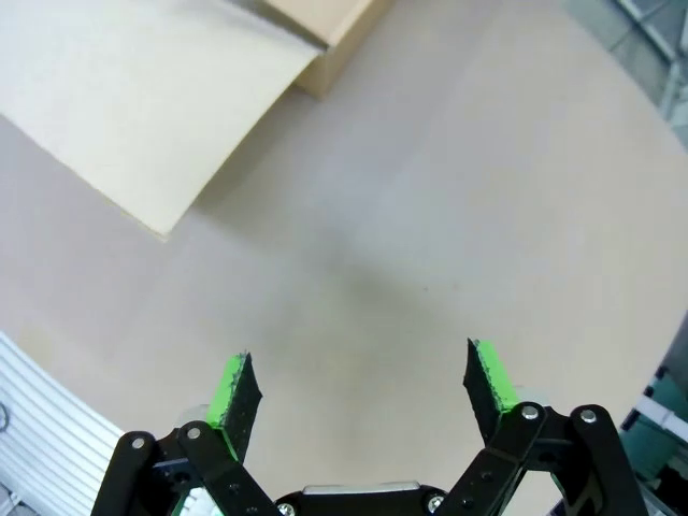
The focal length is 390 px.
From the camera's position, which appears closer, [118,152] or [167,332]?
[118,152]

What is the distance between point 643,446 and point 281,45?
1.913 m

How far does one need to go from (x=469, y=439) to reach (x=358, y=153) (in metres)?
0.283

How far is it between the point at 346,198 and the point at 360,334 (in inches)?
4.39

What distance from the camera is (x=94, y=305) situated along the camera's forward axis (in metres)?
0.301

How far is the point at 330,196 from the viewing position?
0.999 ft

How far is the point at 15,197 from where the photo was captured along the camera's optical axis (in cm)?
28.0

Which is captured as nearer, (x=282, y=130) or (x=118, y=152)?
(x=118, y=152)

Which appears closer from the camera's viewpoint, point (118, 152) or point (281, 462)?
point (118, 152)

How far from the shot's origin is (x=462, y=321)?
32.6 centimetres

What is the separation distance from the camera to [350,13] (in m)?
0.184

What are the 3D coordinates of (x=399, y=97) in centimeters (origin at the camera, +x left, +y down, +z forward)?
(-4.5, -13.7, 29.8)

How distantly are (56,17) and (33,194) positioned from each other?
192 mm

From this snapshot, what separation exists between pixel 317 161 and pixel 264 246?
0.079 metres

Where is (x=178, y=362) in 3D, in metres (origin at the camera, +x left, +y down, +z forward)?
(0.143, 0.084, 0.314)

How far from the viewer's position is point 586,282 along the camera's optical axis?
1.085 feet

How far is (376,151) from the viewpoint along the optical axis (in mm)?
302

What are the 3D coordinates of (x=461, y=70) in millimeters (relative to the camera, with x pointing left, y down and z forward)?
(-101, -168, 298)

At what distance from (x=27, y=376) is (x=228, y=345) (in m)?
0.309

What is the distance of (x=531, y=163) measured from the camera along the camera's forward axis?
1.026 ft

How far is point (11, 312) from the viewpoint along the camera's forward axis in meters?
0.294
